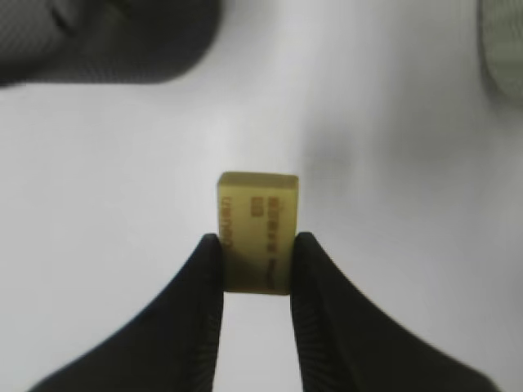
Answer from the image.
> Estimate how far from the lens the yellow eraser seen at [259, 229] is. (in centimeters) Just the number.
10.8
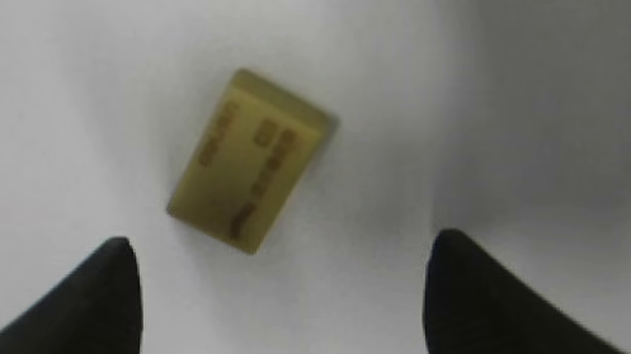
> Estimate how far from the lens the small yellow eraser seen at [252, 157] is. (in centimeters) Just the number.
11.8
